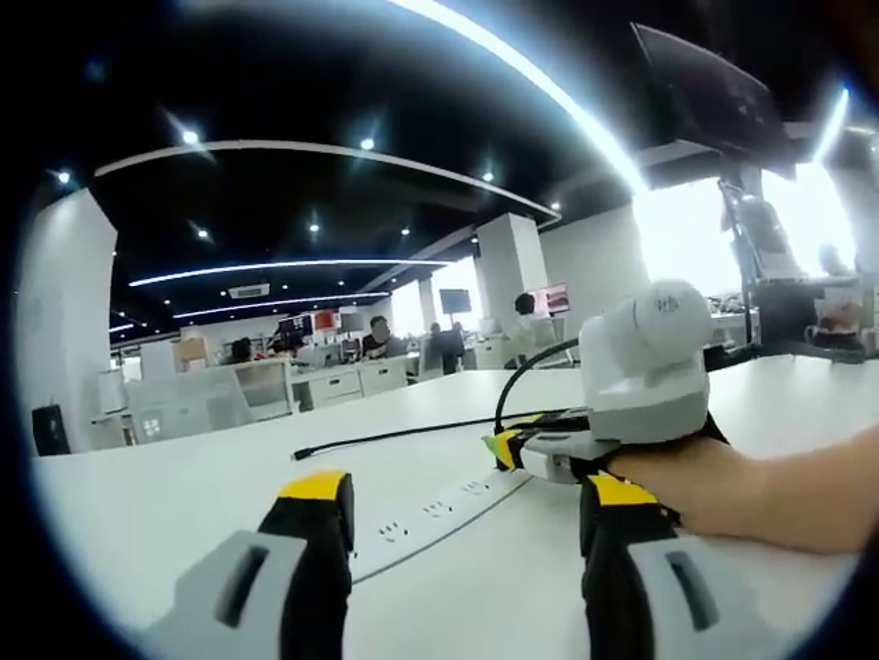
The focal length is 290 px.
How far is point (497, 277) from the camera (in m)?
4.455
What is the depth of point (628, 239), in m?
4.198
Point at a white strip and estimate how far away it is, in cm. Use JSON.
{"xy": [386, 543], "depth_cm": 16.5}
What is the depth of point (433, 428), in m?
0.428
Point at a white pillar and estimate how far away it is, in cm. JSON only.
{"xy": [511, 267], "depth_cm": 422.9}
